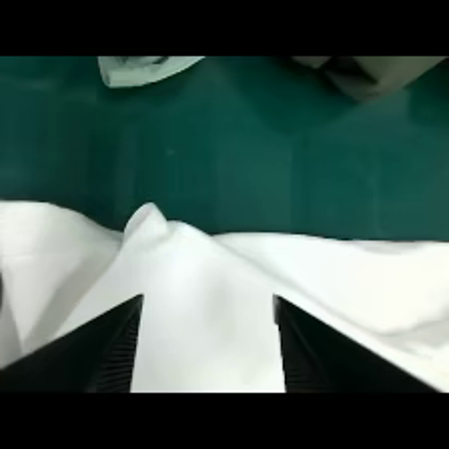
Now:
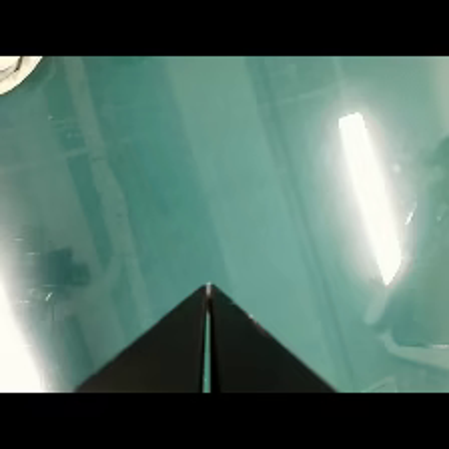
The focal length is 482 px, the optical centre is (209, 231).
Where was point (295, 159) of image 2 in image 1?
out of view
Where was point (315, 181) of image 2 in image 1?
out of view
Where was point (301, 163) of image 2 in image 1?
out of view
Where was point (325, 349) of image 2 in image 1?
out of view
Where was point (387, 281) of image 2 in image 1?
out of view
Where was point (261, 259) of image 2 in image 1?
out of view
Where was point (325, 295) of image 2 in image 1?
out of view
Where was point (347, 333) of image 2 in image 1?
out of view
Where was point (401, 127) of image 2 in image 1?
out of view
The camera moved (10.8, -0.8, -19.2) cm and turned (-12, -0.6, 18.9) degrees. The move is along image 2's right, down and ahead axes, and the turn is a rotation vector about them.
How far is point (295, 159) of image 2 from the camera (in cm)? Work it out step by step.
In image 1: out of view, so can't triangulate
Depth by eye ≈ 53.0 cm
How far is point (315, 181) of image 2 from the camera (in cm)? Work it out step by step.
In image 1: out of view, so can't triangulate
Depth by eye ≈ 53.5 cm
